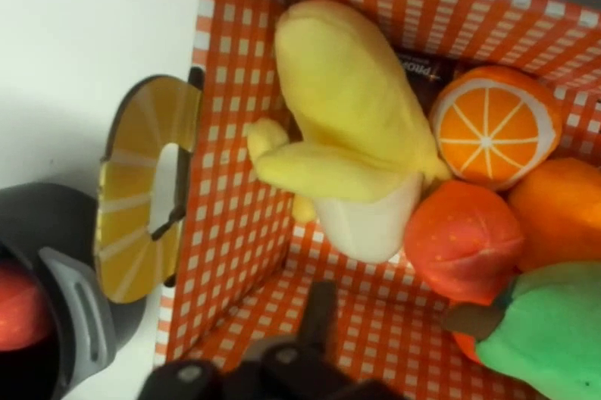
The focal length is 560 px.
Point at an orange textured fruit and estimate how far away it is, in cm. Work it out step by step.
Location: (497, 120)
Opposite edges: (446, 162), (541, 86)
Span in the image = sqrt((541 - 446)^2 + (162 - 86)^2) = 122 px
True span: about 5.0 cm
Depth = focal length * true span / span in the image = 560 * 5.0 / 122 = 23.0 cm
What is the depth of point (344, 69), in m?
0.20
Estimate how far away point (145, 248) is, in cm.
18.2
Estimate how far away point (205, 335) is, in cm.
24.7
